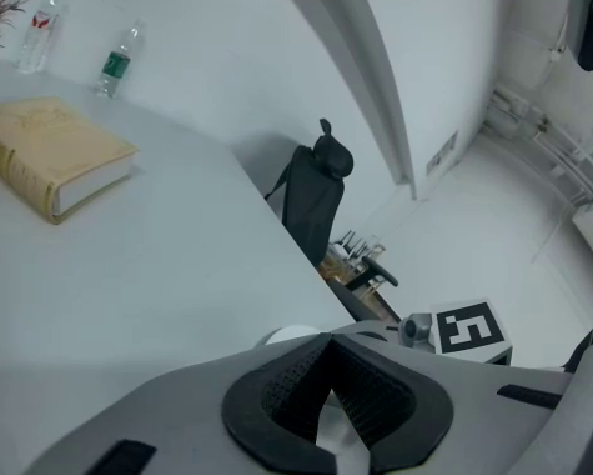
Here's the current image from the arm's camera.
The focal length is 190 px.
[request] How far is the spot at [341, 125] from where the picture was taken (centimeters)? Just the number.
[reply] 93.5
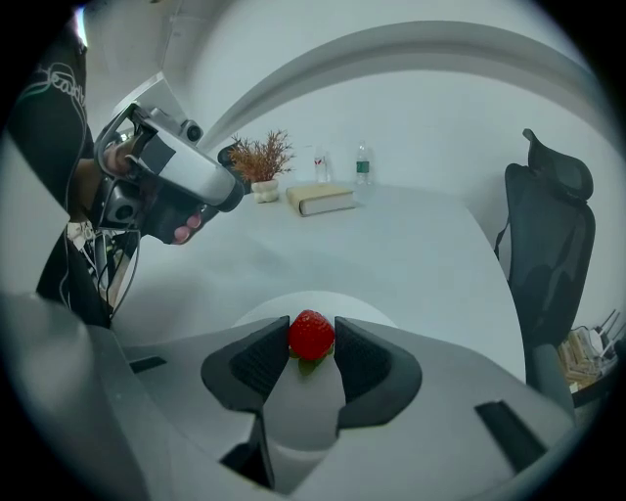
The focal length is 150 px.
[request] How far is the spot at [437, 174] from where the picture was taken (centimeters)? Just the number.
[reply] 49.9
